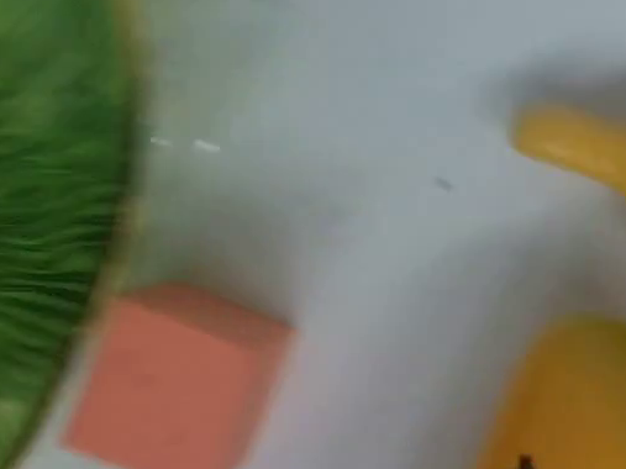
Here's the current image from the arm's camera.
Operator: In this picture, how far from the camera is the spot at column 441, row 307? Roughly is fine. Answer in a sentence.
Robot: That's 27cm.
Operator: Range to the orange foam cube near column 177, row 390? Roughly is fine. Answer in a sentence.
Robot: That's 25cm.
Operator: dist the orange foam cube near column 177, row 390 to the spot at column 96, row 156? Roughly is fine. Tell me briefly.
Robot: Roughly 6cm in a straight line.
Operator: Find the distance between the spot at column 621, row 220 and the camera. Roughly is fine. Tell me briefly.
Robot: About 26cm from the camera.
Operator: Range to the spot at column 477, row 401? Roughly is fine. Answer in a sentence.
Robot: It's 27cm away.
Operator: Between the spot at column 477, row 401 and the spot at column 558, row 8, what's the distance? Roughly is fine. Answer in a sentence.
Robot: They're about 10cm apart.
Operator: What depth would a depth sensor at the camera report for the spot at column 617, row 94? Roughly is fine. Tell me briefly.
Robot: Roughly 26cm from the viewpoint.
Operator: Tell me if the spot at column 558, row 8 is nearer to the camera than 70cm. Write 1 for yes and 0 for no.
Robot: 1
